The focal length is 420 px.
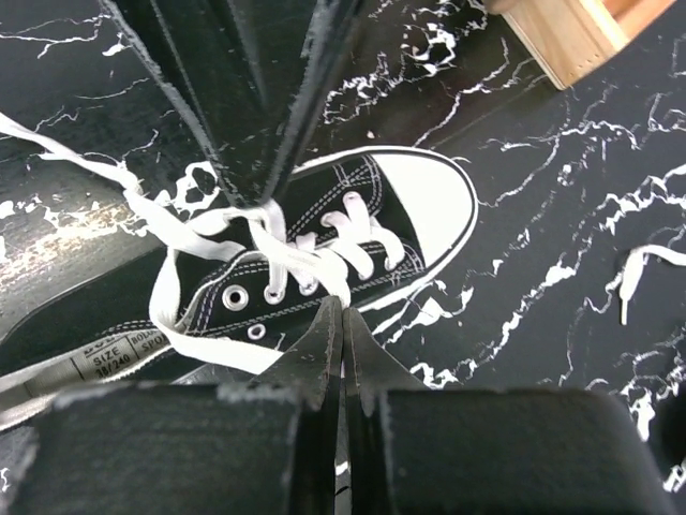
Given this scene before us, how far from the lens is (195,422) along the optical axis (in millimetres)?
33

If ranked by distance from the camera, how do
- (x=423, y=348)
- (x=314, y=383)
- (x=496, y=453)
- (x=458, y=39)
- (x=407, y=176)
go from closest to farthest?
(x=496, y=453)
(x=314, y=383)
(x=407, y=176)
(x=423, y=348)
(x=458, y=39)

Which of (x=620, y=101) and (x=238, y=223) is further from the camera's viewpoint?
(x=620, y=101)

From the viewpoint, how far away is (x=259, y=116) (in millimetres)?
113

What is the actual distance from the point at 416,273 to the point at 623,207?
8.58 inches

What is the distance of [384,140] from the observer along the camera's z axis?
10.95 inches

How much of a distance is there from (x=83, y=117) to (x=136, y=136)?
0.093 feet

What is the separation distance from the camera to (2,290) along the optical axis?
203 mm

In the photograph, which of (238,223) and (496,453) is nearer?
(496,453)

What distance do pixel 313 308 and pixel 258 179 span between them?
0.259 feet

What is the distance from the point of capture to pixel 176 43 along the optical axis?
0.347 ft

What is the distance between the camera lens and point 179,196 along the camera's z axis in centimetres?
23.4

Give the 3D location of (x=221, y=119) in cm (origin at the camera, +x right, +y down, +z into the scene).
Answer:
(-3.5, -4.0, 11.6)

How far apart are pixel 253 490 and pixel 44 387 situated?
165mm

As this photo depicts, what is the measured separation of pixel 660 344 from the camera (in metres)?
0.325

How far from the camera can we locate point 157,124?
0.775 feet

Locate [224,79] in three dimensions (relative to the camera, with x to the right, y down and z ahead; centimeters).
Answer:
(-3.2, -4.7, 10.9)

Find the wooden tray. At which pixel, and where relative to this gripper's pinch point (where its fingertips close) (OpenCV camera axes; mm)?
[567, 33], offset (162, -185, 152)
